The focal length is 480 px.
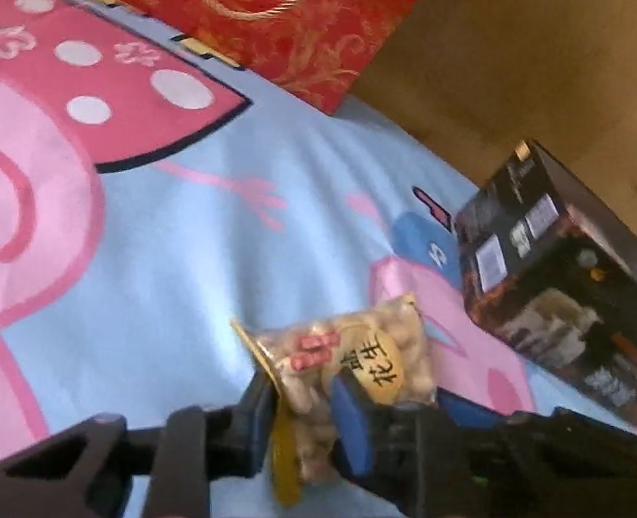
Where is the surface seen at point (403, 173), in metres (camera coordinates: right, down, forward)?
(0.060, -0.061, 0.335)

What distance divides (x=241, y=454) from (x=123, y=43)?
25.9 cm

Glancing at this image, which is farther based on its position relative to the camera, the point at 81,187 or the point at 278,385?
the point at 81,187

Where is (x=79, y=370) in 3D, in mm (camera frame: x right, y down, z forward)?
(-71, 33, 128)

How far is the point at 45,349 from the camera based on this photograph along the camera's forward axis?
12.6cm

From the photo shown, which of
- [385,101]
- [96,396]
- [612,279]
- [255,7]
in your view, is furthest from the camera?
[385,101]

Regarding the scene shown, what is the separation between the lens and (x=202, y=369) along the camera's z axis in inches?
5.91

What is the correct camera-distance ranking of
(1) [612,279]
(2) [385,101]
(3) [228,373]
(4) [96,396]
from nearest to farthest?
(4) [96,396]
(3) [228,373]
(1) [612,279]
(2) [385,101]

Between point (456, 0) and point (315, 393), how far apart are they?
365 mm

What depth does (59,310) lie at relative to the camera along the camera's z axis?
136 millimetres

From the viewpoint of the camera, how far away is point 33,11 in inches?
9.00

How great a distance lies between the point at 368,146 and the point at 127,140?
7.09 inches

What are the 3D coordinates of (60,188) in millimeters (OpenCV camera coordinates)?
(-99, -28, 165)

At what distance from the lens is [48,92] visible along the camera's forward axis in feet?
0.636

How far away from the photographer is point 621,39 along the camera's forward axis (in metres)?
0.337

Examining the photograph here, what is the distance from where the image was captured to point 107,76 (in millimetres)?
226

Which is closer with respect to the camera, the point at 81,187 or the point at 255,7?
the point at 81,187

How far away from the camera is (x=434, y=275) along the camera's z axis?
268 millimetres

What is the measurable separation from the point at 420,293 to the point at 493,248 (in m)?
0.059

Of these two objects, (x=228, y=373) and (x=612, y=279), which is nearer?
(x=228, y=373)

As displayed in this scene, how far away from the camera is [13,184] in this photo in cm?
15.3

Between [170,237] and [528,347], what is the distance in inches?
8.12

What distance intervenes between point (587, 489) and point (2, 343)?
0.485ft
